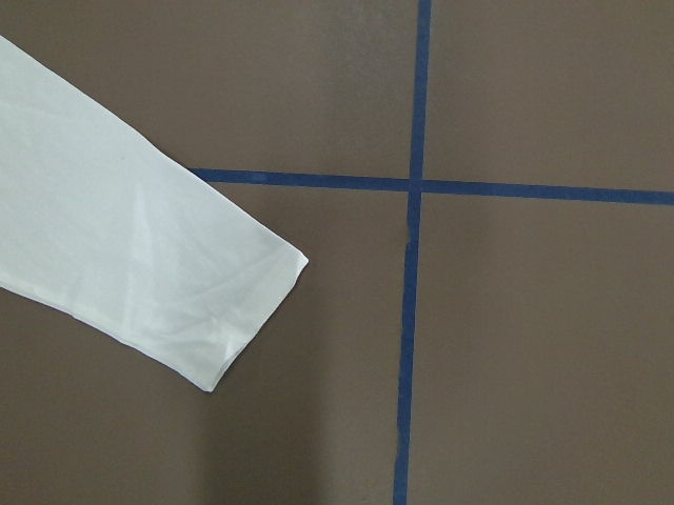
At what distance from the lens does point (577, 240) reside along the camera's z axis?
1.200 feet

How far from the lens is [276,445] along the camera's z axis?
14.16 inches

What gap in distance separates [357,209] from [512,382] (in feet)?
0.564

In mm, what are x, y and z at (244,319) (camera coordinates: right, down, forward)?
(-70, 52, 367)

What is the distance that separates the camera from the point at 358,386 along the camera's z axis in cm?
36.1

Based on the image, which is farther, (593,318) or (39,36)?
(39,36)

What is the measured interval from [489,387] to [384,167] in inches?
7.16

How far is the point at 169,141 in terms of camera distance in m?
0.383

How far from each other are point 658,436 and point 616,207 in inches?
6.67

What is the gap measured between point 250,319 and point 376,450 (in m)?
0.134

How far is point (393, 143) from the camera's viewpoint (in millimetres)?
376

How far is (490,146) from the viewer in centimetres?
37.4

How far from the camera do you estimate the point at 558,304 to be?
1.188 ft

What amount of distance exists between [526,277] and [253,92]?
25.4 centimetres

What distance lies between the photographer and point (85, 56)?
392 mm

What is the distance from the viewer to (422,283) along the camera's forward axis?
1.203 feet

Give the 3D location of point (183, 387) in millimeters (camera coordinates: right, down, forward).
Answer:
(-116, 103, 366)

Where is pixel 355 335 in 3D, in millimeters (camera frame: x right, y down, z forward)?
(13, 63, 365)

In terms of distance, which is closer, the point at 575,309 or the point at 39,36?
the point at 575,309

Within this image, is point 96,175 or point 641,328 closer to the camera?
point 641,328

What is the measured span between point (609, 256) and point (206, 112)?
327 millimetres
